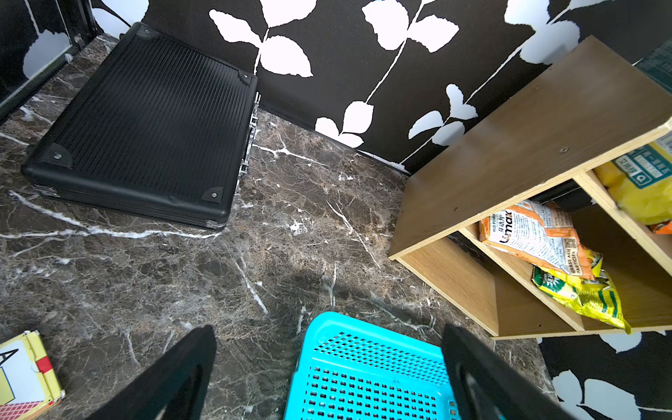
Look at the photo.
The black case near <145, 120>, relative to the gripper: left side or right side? left
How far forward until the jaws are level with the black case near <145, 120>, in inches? 10.5 in
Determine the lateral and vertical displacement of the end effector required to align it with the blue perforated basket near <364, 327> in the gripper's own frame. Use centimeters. 3.9 cm to the right, then 15.3 cm down
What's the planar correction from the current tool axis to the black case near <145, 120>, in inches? 9.7 in to the left, then 1.5 in up
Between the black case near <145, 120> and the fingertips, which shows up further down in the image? the fingertips
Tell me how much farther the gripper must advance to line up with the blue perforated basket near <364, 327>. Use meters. 0.119 m
